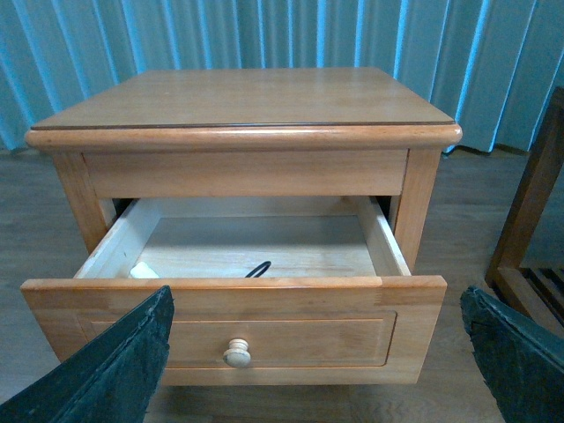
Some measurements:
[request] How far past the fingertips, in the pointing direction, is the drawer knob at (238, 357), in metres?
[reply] approximately 0.139 metres
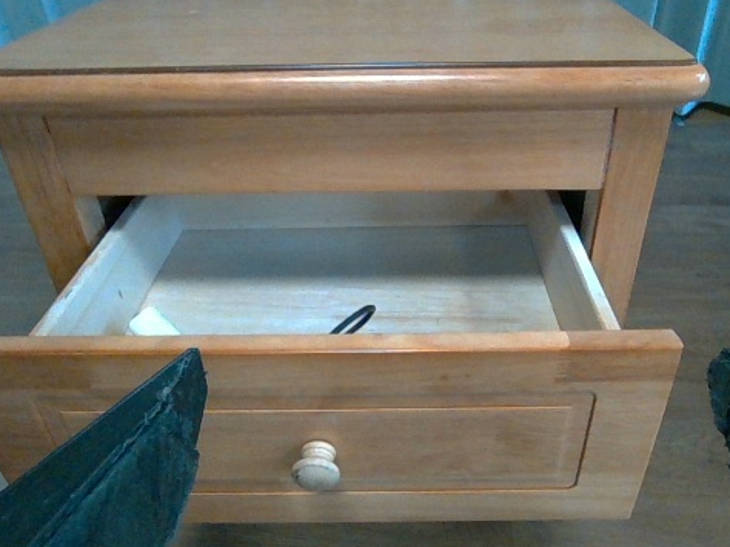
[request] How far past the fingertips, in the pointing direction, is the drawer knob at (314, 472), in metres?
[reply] approximately 0.139 metres
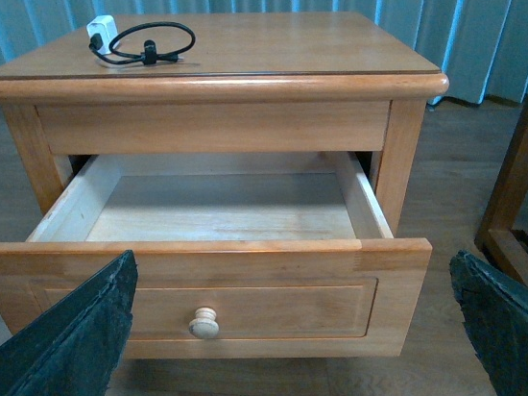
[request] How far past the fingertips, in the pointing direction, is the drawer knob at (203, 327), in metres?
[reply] approximately 0.138 metres
